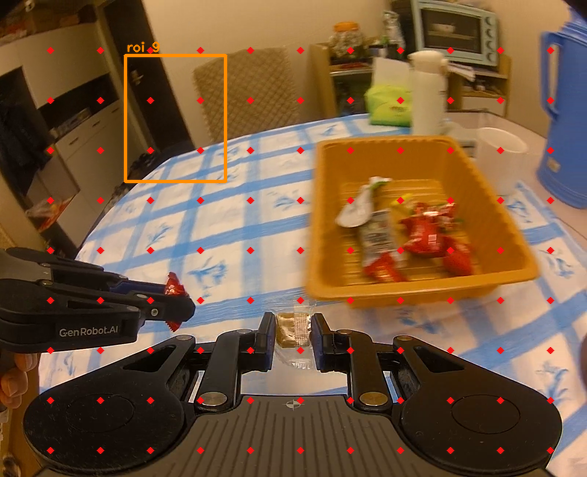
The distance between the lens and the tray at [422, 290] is 7.5 inches.
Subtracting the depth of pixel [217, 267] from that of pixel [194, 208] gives 4.2 inches.
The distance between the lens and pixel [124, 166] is 94.0 inches.
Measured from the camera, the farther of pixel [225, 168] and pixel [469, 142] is pixel [225, 168].
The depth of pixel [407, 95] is 18.9 inches.
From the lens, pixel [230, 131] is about 45.6 inches away.
